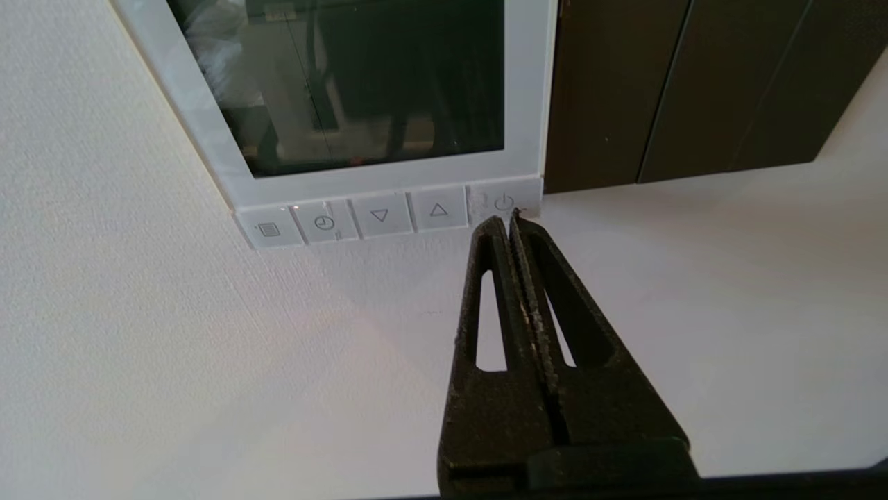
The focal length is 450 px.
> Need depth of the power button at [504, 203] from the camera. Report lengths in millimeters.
122 mm
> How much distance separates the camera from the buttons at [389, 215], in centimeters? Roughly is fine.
13 cm
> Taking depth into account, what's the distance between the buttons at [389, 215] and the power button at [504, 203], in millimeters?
32 mm
